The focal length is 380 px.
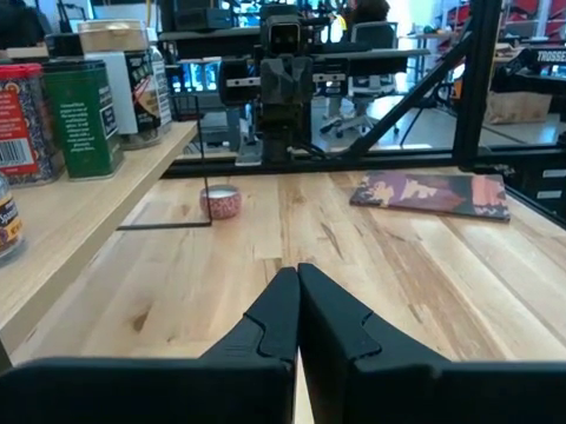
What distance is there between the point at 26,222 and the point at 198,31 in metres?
1.052

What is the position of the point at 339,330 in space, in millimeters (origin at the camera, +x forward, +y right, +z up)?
(68, 10, -21)

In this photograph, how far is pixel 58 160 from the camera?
0.278 meters

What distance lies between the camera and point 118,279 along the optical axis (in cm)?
42.3

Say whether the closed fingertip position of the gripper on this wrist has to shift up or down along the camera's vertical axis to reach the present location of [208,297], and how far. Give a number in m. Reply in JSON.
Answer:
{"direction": "down", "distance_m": 0.068}

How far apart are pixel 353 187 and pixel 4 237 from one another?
1.854ft

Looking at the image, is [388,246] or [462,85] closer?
[388,246]

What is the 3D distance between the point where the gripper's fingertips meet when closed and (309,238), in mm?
393

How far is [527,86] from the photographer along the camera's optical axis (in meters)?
0.739

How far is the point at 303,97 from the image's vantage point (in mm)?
539

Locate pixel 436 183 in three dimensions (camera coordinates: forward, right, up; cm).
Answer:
(65.2, 25.8, 4.8)

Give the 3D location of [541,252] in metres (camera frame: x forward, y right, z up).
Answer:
(0.451, 0.299, -0.047)

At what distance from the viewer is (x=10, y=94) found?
0.239 meters

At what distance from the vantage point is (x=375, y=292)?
15.36 inches

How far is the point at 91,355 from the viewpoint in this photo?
0.317m

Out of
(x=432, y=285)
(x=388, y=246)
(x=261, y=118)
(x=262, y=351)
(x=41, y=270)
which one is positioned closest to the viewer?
(x=262, y=351)

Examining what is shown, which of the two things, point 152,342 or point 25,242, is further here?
point 152,342

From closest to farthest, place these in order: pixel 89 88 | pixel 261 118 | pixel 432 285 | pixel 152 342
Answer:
pixel 89 88 → pixel 152 342 → pixel 432 285 → pixel 261 118

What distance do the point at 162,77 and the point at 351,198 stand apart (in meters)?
0.336

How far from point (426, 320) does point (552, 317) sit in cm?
11.2

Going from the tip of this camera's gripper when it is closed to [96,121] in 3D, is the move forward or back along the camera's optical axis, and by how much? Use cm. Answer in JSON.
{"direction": "forward", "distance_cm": 15.1}

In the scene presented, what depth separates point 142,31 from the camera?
33.2 centimetres

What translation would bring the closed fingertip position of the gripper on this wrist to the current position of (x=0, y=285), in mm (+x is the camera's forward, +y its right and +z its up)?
(41, -122, -10)

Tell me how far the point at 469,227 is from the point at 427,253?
3.98 inches

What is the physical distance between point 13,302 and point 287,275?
11.6 cm

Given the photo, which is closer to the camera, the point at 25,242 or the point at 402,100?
the point at 25,242

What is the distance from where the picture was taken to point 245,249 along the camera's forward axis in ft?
1.570
